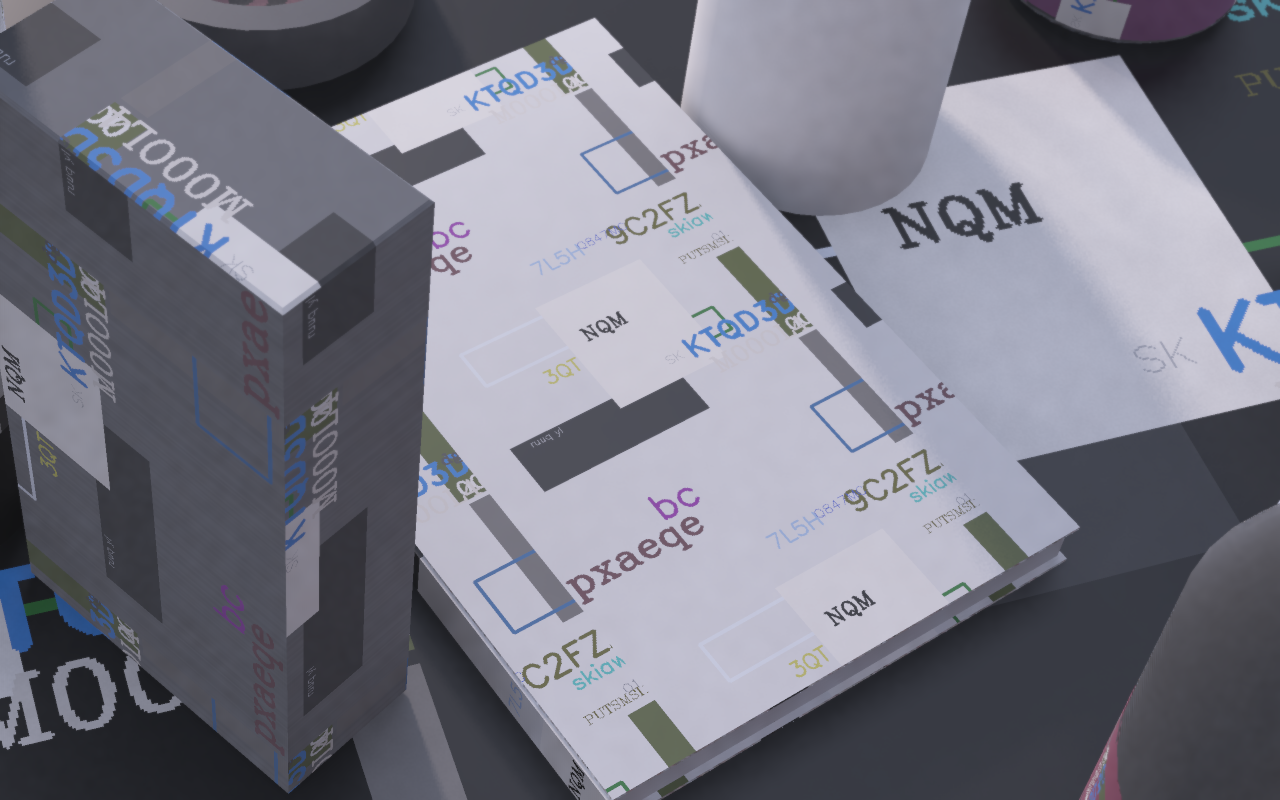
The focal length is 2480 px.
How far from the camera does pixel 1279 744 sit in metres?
0.38

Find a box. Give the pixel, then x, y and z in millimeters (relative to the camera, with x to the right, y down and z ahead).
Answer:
(212, 373), at (-82, -5, 476)

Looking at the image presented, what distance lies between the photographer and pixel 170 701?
1.936ft

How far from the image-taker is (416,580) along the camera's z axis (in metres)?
0.61

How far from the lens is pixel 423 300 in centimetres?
48.4

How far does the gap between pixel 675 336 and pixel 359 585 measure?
0.15m

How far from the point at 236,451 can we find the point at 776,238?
0.768 ft

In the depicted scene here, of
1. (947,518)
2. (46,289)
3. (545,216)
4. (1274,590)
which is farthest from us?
(545,216)

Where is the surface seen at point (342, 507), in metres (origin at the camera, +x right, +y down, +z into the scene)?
(-0.061, 0.022, 0.509)

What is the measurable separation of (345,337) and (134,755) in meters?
0.16

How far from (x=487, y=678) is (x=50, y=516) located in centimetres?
11.1

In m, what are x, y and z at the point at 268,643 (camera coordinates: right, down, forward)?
(-0.080, 0.052, 0.534)

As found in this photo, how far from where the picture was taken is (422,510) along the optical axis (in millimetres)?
614

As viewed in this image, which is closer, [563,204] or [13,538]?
[13,538]

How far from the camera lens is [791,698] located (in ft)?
1.96

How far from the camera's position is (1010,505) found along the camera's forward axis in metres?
0.63

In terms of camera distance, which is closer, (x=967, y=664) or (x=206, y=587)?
(x=206, y=587)

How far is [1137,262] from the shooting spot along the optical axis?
713 millimetres
